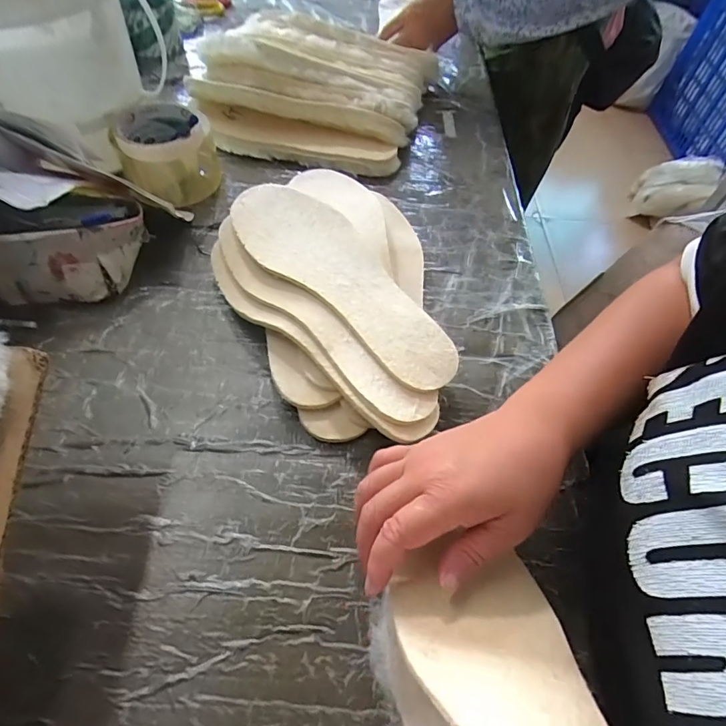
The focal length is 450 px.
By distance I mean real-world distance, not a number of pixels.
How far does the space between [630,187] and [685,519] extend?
210.7cm

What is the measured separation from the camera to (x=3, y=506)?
0.223 metres

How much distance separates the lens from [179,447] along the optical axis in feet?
1.163

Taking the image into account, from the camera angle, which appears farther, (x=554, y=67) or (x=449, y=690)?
(x=554, y=67)

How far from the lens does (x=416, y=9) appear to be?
0.630 meters

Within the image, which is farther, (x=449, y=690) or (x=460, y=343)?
(x=460, y=343)

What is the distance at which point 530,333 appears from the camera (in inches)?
16.82

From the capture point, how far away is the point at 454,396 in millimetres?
387

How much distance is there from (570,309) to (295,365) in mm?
1081

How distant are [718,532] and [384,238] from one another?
33.4cm

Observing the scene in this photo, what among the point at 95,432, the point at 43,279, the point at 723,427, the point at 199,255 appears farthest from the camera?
the point at 199,255

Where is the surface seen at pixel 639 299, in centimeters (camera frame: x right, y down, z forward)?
(21.1, -4.8, 34.1)

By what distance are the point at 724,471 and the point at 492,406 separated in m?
0.191

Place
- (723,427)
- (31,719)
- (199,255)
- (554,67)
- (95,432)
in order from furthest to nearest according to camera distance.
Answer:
(554,67) > (199,255) > (95,432) > (31,719) > (723,427)

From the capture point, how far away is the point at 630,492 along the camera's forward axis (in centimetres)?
23.6

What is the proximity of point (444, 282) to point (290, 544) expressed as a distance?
290mm

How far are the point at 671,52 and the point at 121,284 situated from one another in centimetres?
263.9

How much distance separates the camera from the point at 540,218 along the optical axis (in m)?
1.748

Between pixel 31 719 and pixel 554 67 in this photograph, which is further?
pixel 554 67

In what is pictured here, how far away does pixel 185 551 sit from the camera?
0.314 meters

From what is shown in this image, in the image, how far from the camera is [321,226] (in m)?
0.427

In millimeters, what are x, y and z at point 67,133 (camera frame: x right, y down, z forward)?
(-266, -206, 403)

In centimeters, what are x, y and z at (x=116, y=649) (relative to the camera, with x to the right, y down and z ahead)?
(-15.5, 18.0, 28.2)
